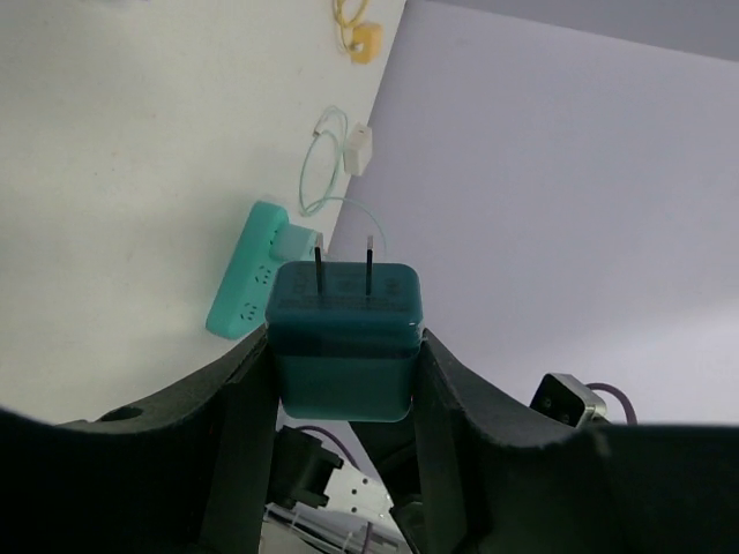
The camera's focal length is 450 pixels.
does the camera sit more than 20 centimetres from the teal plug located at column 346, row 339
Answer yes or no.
no
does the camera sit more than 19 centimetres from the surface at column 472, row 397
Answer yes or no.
no
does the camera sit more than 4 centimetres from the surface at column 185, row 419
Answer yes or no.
yes
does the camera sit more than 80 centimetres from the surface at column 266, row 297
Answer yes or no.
no
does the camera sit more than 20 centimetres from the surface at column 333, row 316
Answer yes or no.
no
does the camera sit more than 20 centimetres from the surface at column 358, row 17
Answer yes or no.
yes
